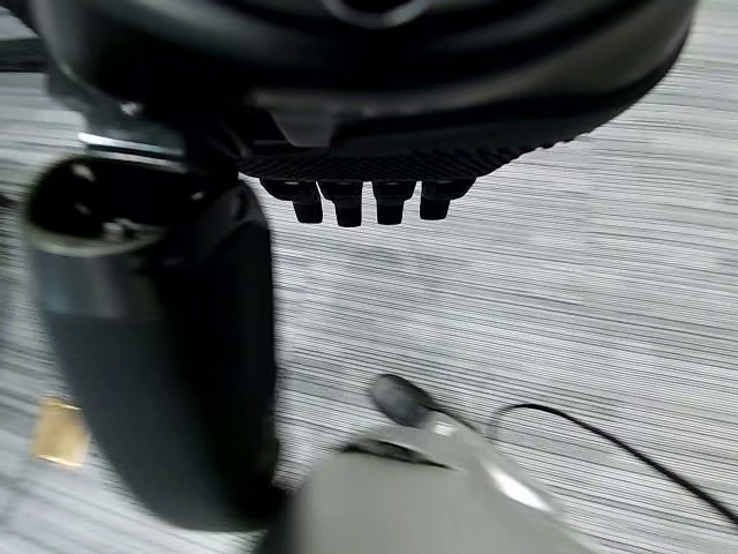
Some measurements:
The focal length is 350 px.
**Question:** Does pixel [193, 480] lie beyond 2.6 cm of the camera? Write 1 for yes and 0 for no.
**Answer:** 1

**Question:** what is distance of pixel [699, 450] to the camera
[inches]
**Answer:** 20.1

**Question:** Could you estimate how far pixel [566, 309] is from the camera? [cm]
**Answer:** 58.6

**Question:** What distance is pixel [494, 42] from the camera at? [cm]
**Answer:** 3.9

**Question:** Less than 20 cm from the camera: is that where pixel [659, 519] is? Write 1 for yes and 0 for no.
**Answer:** 0

